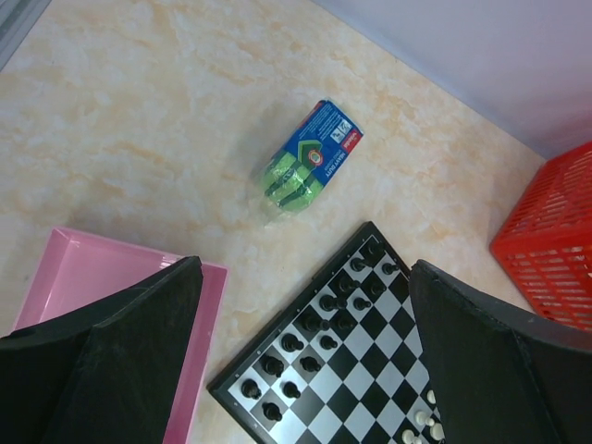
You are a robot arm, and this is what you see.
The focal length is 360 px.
Calculate the distance from the surface at x=500, y=95 to the surface at x=17, y=311. 72.2 cm
how far between the surface at x=434, y=228 and the surface at x=528, y=41 29.4 cm
Please give distance of the surface at x=207, y=88 from the surface at x=154, y=313. 38.9 cm
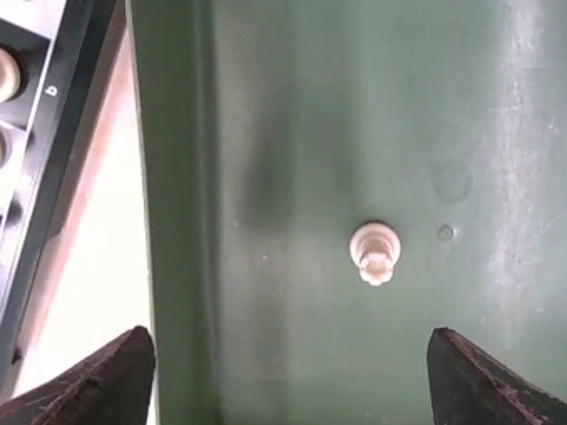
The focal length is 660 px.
Calculate the distance from the surface at x=278, y=397 to the surface at x=310, y=12. 14.2 cm
how far between the surface at x=203, y=347 and the surface at x=12, y=296 7.1 cm
Please give distance of the surface at x=275, y=233 from the surface at x=288, y=61. 6.0 cm
